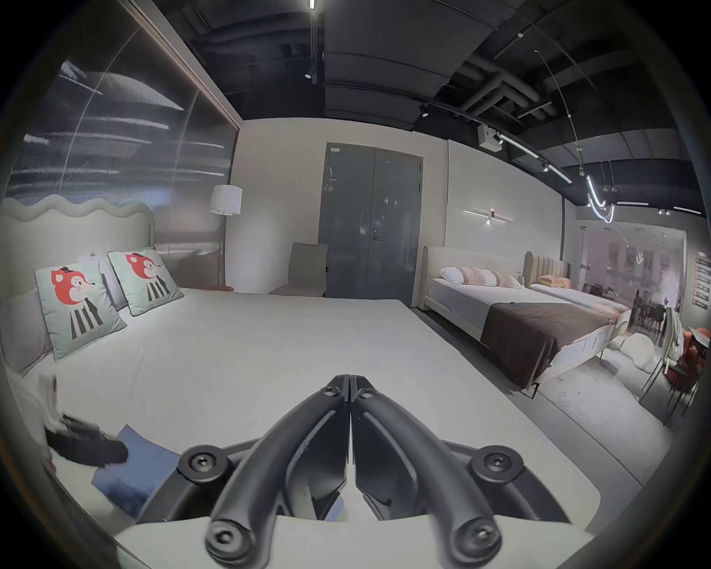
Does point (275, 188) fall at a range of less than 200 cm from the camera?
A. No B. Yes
A. No
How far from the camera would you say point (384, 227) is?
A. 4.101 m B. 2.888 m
B. 2.888 m
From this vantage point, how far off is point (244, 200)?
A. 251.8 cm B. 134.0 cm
A. 251.8 cm
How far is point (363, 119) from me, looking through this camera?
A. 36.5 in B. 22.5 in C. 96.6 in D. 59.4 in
C. 96.6 in
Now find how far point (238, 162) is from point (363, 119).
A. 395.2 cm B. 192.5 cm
B. 192.5 cm
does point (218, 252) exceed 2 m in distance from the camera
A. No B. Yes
B. Yes
